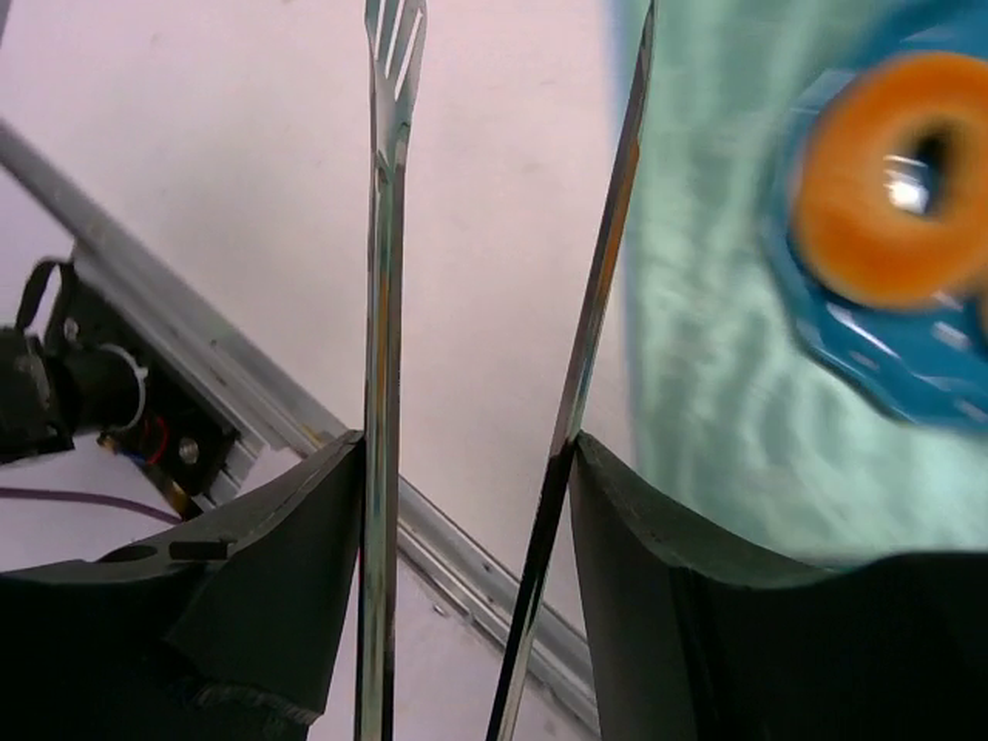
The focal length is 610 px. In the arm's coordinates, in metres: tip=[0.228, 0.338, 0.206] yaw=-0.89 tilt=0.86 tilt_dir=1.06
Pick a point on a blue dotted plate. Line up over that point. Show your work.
Blue dotted plate: pixel (865, 362)
Spot straight below the gripper: (621, 378)
Gap right in the image ~ 0.111 m
Gap up in the image ~ 0.014 m
Image right, in the arm's axes = (cos(yaw), sin(yaw)) = (cos(-0.89), sin(-0.89)) = (0.629, -0.777)
Image up, in the arm's axes = (-sin(yaw), cos(yaw)) = (0.777, 0.629)
Move = gap right * image right + gap up * image up = 0.111 * (0.629, -0.777) + 0.014 * (0.777, 0.629) = (0.081, -0.077) m
New position = tip + move = (0.228, 0.338) + (0.081, -0.077) = (0.309, 0.261) m
Length of the move = sqrt(0.081**2 + (-0.077)**2) = 0.112 m
Lined up before moving (within 0.02 m)? 0.112 >= 0.02, so no
